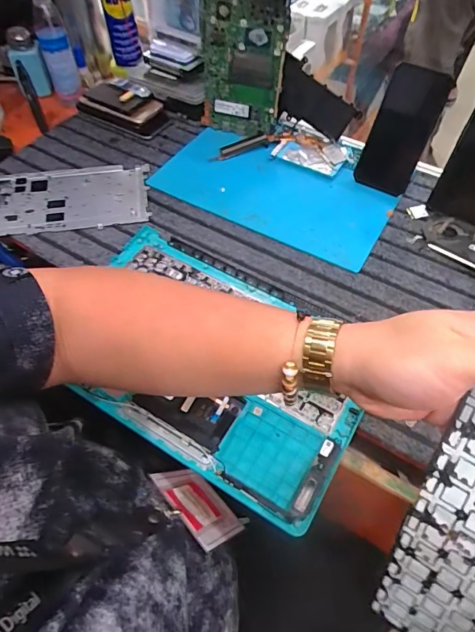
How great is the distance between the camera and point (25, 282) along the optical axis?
1.116 feet

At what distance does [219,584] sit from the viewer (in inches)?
16.67

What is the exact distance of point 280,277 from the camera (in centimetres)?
56.3

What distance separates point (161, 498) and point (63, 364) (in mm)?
171

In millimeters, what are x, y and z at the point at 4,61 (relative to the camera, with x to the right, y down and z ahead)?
(-503, -552, 930)

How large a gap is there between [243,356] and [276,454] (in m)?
0.169

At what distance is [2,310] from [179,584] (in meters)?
0.260

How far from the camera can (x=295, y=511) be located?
39.2 centimetres

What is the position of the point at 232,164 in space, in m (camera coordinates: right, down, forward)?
(-0.008, -0.247, 0.699)

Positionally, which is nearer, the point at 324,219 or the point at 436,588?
the point at 436,588

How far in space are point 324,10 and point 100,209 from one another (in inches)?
38.31

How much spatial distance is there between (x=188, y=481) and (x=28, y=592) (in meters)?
0.253

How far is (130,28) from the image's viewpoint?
2.614ft

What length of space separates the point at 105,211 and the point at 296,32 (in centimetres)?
74.3

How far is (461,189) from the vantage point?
104.5cm

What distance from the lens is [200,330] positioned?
310 mm

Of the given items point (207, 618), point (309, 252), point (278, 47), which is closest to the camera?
point (207, 618)

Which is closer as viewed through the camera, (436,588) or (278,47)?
(436,588)

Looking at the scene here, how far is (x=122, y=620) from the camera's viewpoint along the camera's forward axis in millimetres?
284

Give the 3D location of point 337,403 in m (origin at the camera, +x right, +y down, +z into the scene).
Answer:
(0.105, 0.092, 0.452)

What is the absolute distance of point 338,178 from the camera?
66.6 cm

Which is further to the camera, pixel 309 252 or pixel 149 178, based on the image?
pixel 149 178

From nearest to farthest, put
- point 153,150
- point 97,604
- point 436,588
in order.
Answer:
point 97,604
point 436,588
point 153,150
